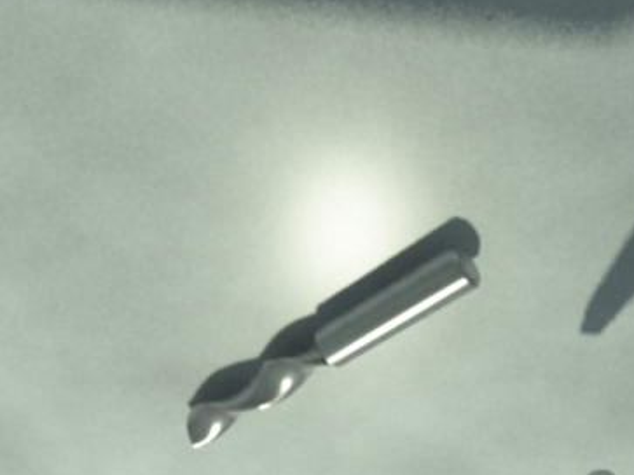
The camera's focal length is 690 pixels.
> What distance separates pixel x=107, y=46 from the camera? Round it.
0.11 meters
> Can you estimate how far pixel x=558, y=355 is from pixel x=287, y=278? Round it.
0.06 meters
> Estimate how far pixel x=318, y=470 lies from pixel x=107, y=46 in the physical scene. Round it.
0.11 meters
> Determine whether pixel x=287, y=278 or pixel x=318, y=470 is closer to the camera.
pixel x=287, y=278
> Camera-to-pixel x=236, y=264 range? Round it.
0.13 meters
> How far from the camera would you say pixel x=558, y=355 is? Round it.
0.14 meters
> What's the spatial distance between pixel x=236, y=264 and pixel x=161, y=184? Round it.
0.02 meters
